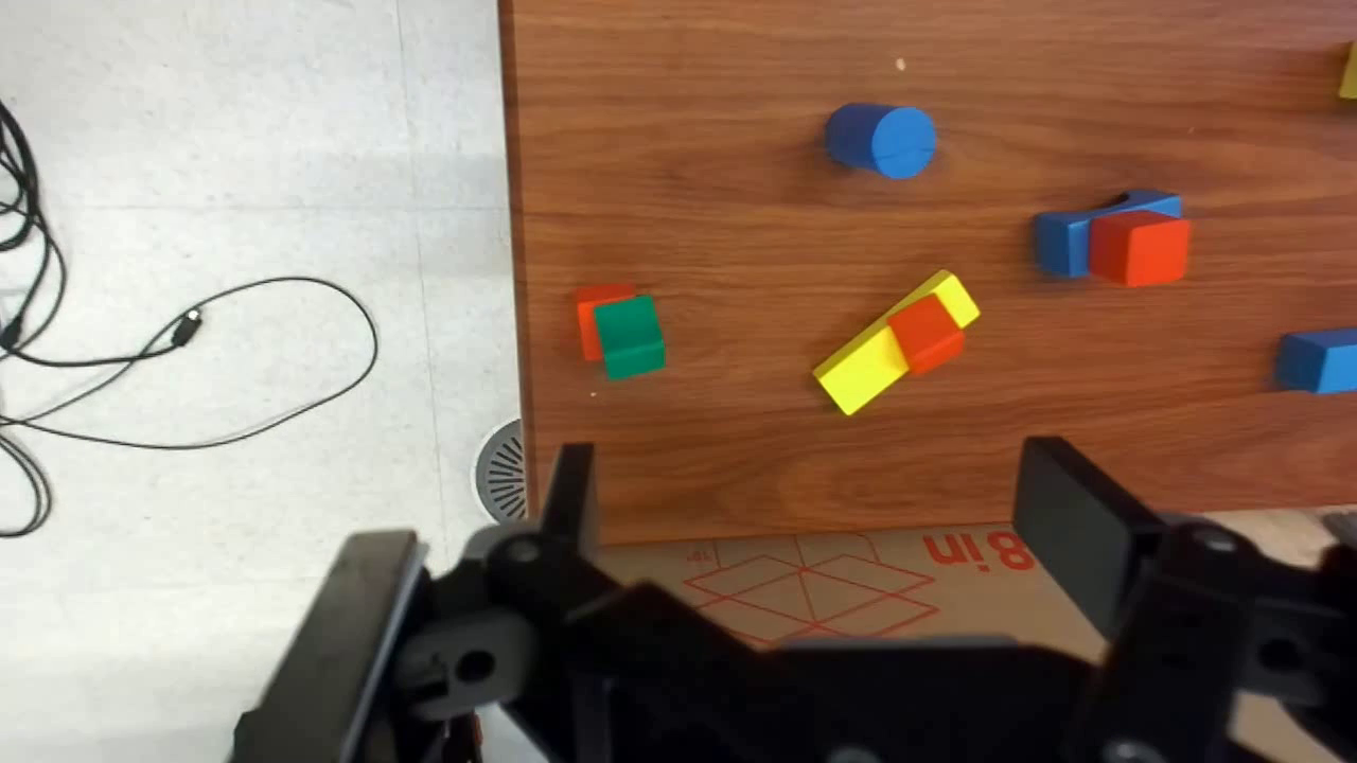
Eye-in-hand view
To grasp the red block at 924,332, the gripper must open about 3.0 cm.
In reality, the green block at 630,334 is 2.9 cm wide.
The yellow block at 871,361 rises 1.6 cm from the tabletop.
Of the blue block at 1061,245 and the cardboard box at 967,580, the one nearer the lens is the blue block.
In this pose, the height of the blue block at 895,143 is 6.2 cm.
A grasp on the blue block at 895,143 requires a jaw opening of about 2.7 cm.
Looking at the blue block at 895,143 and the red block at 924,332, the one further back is the red block.
